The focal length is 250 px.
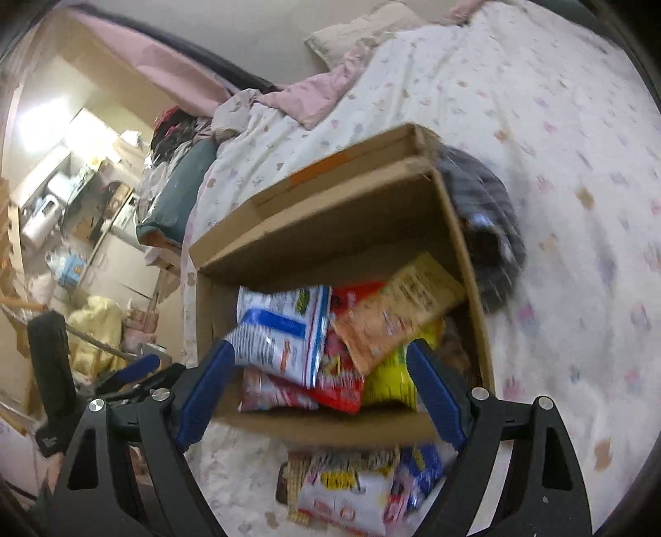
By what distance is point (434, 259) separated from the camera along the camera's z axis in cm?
23.8

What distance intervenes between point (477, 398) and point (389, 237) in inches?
8.14

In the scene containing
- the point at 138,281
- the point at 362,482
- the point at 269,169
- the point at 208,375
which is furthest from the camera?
the point at 138,281

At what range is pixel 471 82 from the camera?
31.8 cm

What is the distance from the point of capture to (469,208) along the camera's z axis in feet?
0.674

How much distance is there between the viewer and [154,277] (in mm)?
2317

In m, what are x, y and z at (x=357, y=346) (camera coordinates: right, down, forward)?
(0.030, 0.058, 0.201)

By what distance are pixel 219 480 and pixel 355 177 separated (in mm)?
508

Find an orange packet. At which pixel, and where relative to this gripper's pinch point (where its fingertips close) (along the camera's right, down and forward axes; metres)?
(396, 305), offset (0.063, -0.011, 0.078)

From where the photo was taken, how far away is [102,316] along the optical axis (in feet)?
4.866

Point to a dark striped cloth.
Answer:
(488, 223)

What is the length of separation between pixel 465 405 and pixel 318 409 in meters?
0.207

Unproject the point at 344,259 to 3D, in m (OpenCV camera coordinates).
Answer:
(0.028, -0.018, 0.296)

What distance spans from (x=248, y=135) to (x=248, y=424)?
26.29 inches

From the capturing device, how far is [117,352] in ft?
3.465

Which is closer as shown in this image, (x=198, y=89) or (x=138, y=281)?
(x=198, y=89)

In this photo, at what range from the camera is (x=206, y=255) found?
311mm

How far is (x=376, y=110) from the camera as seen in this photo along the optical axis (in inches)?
16.98

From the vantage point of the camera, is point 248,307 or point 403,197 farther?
point 248,307

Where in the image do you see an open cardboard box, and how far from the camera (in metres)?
[462, 244], 0.140 metres

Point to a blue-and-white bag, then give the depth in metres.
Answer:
(281,335), 0.220 metres
